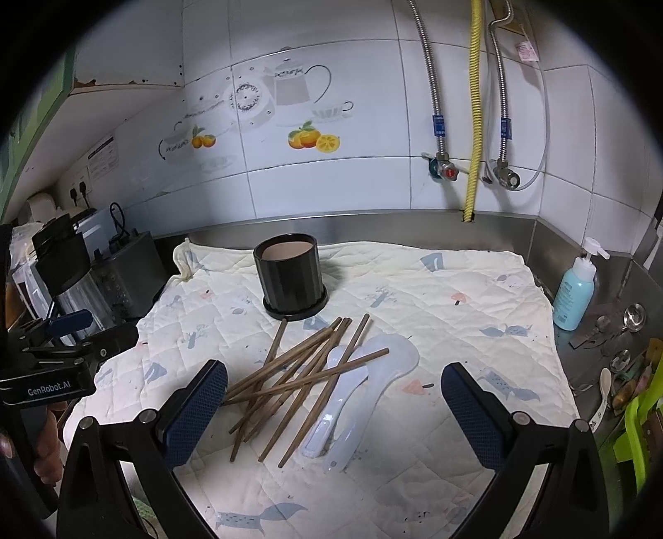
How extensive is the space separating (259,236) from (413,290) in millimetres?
333

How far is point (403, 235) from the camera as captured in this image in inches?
19.29

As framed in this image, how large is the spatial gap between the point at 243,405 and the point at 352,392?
0.135 m

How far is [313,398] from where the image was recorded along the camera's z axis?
28.2 cm

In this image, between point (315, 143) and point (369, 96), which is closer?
point (369, 96)

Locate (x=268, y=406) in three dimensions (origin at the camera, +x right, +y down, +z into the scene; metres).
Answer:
(-0.076, 0.143, 0.273)

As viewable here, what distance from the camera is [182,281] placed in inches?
21.90

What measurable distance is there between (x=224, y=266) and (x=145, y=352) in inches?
10.73

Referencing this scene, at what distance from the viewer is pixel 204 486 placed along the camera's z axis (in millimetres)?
182

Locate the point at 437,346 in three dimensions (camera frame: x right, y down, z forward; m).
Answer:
(0.145, 0.083, 0.323)

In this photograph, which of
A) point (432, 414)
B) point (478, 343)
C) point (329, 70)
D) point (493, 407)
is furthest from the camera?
point (329, 70)

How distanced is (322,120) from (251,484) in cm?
55.8

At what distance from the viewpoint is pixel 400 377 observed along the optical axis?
0.291m

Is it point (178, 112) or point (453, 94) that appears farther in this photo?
point (178, 112)

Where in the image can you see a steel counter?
(601, 290)

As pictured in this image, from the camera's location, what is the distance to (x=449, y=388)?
0.097 m

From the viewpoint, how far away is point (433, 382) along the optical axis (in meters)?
0.275

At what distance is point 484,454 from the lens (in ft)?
0.199

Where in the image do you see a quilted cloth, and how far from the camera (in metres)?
(456, 299), 0.399 metres
